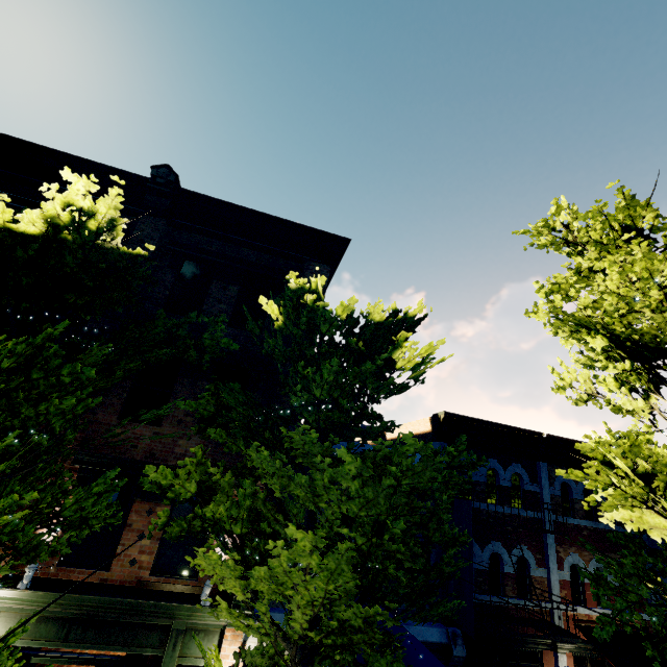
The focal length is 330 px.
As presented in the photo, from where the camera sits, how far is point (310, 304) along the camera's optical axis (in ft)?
16.6

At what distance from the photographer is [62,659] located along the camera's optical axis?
278 inches

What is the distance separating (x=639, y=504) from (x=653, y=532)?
833 millimetres

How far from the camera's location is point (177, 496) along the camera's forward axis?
16.2ft

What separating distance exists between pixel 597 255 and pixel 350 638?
11.3 metres

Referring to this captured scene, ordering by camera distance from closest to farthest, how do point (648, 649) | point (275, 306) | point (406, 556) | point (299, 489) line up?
point (406, 556), point (299, 489), point (275, 306), point (648, 649)

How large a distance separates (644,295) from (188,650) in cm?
1377

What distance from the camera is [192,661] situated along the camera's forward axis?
22.6 feet

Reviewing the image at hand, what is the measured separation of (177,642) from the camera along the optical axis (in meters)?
6.93

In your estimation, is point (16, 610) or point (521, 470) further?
point (521, 470)

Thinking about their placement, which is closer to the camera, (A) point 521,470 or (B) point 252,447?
(B) point 252,447

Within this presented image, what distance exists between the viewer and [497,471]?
11.6 m

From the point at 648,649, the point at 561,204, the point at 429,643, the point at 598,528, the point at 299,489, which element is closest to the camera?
the point at 299,489

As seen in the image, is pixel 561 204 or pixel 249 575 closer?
pixel 249 575

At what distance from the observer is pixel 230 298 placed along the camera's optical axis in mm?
9938

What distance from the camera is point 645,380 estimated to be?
9.23 metres

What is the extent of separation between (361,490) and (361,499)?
0.47 feet

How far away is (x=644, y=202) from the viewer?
8.77 meters

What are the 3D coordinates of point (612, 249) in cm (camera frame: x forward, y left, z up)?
(957, -800, 241)

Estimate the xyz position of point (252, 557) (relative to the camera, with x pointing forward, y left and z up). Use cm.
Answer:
(488, 118, -327)

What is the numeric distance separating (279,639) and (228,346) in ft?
16.0

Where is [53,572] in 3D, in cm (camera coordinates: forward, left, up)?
(682, 573, -489)

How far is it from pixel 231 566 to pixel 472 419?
956 cm
